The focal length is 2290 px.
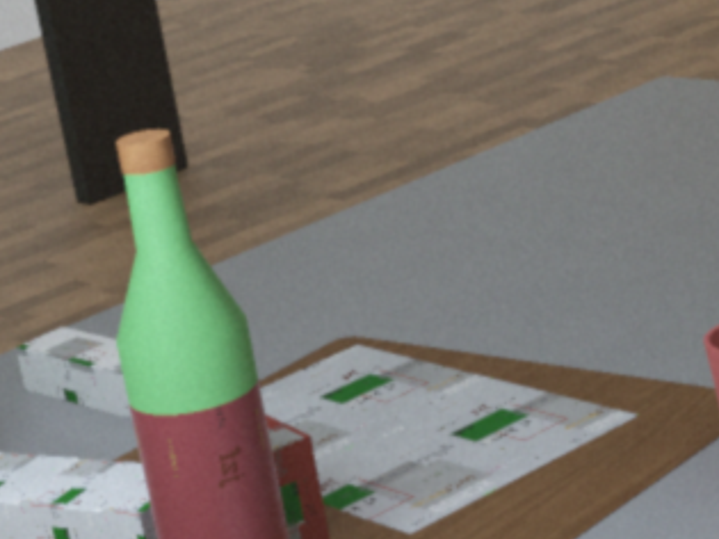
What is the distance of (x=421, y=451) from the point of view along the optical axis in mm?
1566

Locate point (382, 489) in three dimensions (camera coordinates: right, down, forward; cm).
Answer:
(1.5, 14.5, 151.4)

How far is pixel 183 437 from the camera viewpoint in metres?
1.289

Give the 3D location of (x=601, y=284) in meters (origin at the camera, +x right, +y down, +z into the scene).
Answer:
(0.192, 0.012, 1.833)

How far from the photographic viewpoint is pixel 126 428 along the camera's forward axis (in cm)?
170.2

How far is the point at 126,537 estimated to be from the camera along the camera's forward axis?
1.370m

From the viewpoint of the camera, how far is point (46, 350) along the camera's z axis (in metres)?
1.785

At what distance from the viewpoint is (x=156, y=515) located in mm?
1324

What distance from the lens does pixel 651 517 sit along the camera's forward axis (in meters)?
1.412

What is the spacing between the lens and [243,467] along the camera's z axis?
1.302m

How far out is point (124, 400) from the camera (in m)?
1.715

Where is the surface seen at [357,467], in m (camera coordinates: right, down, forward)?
(-0.002, 0.134, 1.557)
